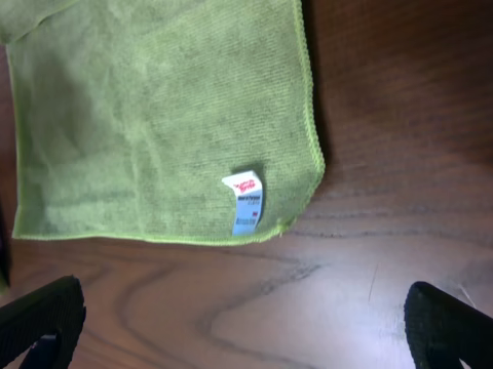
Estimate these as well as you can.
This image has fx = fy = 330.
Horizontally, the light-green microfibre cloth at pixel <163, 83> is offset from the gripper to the left.
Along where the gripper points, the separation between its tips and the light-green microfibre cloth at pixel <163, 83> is 15.7 centimeters.
